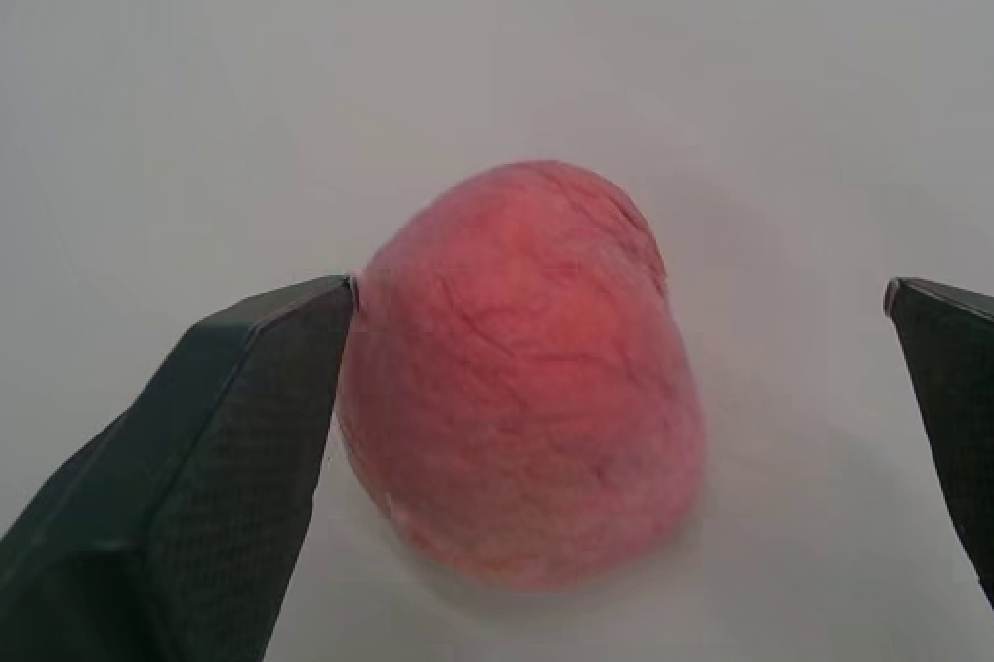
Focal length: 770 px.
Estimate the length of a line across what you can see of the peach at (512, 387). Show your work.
True size ≈ 5.4 cm
Endpoints: (459, 183), (565, 586)
Size in pixels = √((565 - 459)² + (586 - 183)²) = 417 px
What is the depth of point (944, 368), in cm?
8.8
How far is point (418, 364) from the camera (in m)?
0.091
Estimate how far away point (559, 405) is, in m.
0.089
